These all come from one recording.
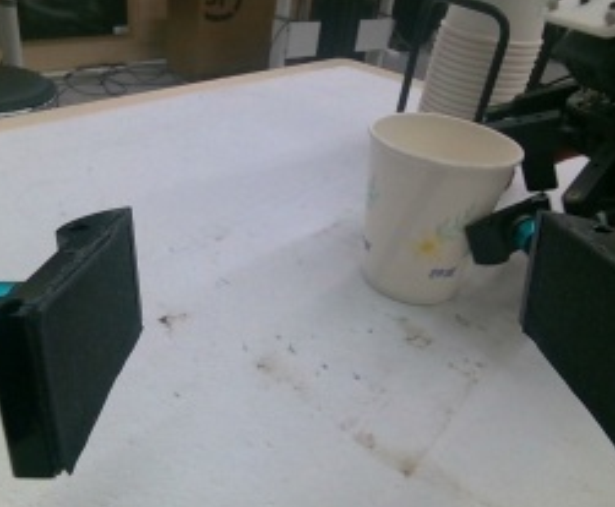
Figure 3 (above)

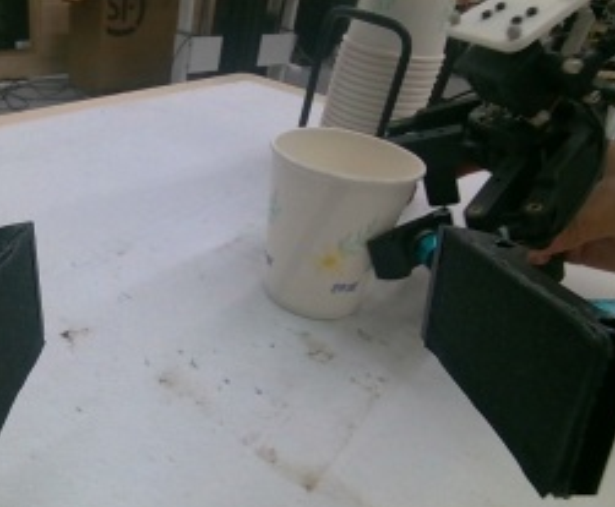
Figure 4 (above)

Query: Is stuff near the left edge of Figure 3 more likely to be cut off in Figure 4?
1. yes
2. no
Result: 1
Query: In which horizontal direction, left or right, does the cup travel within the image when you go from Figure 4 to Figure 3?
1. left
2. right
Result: 2
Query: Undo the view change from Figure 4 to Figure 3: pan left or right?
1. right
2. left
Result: 1
